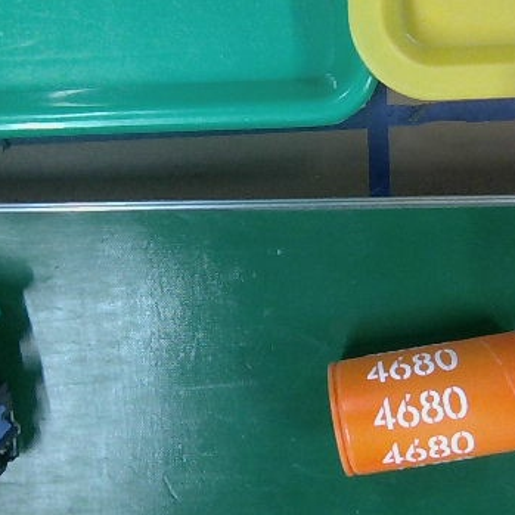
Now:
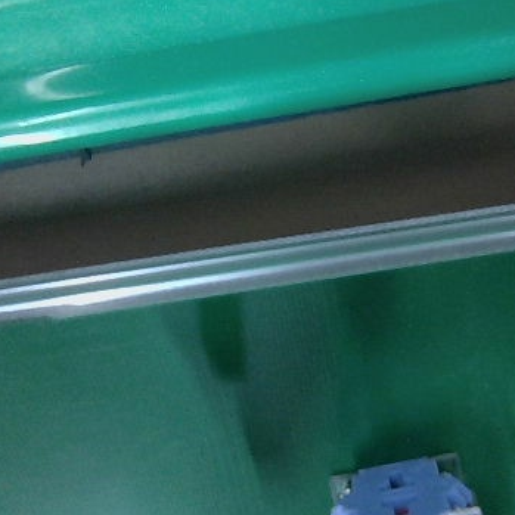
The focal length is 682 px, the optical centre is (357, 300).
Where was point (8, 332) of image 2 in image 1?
out of view
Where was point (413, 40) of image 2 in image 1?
[192, 101]
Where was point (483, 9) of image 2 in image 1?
[241, 89]
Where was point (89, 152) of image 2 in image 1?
[9, 143]
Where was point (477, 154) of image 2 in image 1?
[244, 174]
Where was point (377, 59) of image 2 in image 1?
[167, 109]
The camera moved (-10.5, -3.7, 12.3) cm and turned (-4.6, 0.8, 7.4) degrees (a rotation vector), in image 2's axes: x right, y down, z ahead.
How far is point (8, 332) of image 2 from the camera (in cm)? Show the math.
In image 1: out of view, so can't triangulate
Estimated depth: about 14.7 cm
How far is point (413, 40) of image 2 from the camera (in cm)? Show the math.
In image 1: (192, 101)
Lens distortion: small
With the camera's turn undone = (192, 101) rotated by (4.6, -0.8, -7.4) degrees = (149, 64)
Disparity in x = 149 - 413 = -264 px
Pixels from centre = 149 - 357 = -208 px
Depth = (focal length * move right - pixels from centre * move ahead) / disparity = (682 * (-10.5) - (-208) * 12.3) / (-264) = (-7161 - (-2558.4)) / (-264) = -4602.6 / (-264) = 17.4 cm
